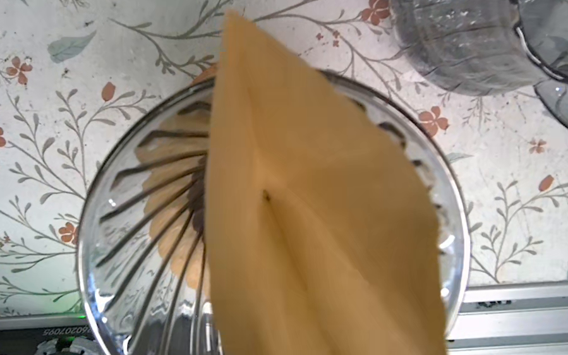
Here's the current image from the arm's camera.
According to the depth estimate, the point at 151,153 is 4.5 in from the camera.
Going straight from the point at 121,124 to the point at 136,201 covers 5.9 in.
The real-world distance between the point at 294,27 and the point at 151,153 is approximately 6.3 in.
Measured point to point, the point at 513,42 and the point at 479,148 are 4.8 in apart.
